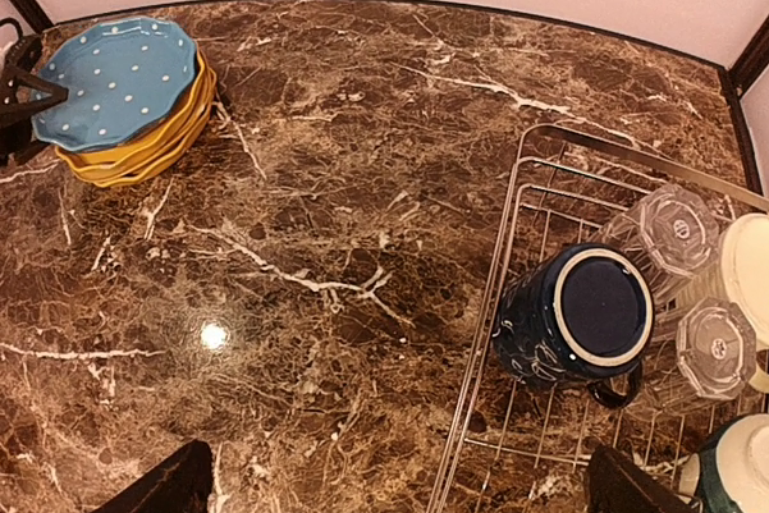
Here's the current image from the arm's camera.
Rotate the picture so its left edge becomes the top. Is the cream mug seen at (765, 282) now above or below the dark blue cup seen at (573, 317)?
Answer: below
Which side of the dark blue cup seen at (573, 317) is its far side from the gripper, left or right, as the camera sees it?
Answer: right
